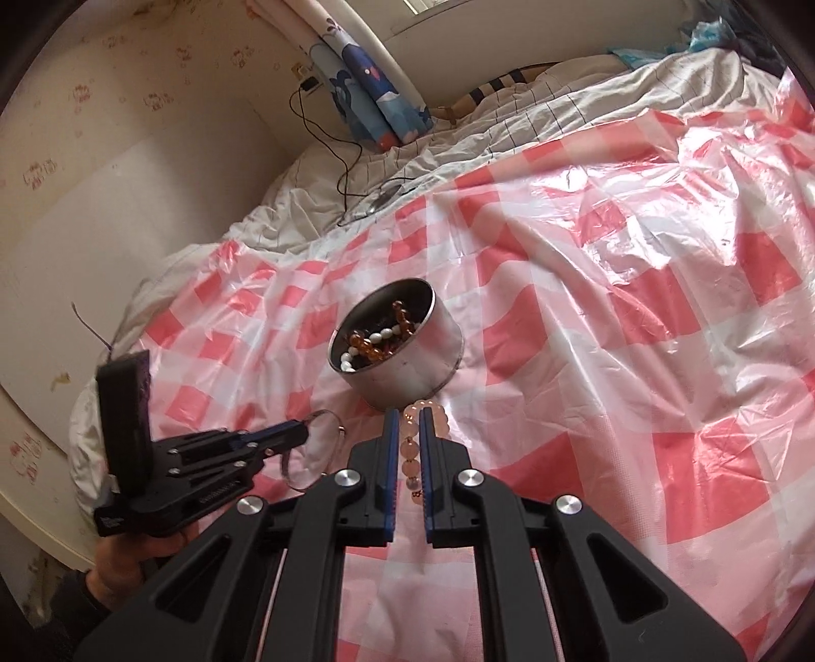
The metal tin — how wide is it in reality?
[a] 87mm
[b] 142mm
a
